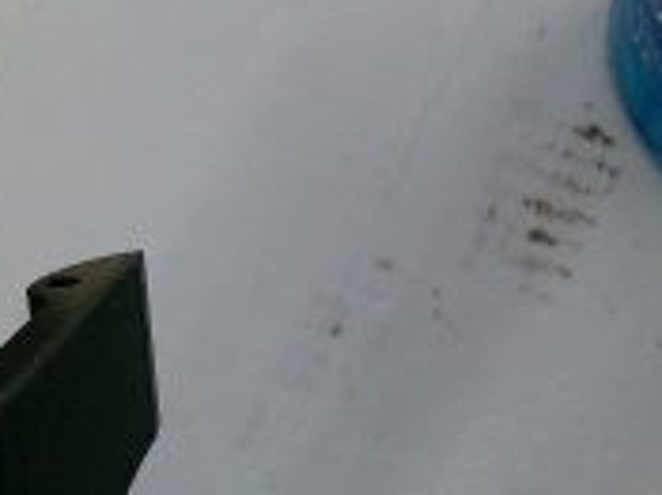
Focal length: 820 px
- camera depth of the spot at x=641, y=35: 27 cm
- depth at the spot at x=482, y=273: 31 cm
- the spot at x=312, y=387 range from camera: 32 cm
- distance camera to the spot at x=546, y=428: 30 cm
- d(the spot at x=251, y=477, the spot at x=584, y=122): 19 cm
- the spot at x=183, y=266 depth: 34 cm
